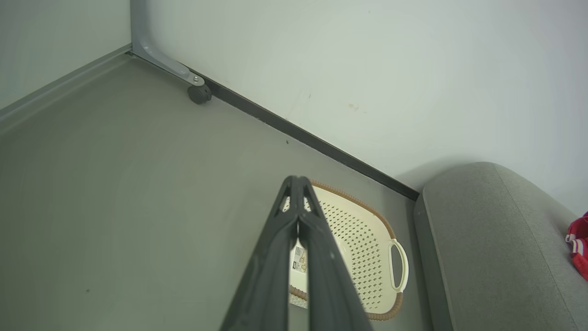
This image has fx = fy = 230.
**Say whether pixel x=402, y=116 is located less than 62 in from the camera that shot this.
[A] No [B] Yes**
B

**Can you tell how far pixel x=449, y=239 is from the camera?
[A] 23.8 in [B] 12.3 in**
A

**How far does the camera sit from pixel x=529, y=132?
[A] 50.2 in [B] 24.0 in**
B

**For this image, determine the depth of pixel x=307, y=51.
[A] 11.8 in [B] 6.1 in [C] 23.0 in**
C

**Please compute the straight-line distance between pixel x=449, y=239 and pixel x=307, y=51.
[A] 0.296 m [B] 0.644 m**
B

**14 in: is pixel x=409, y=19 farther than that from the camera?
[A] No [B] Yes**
B

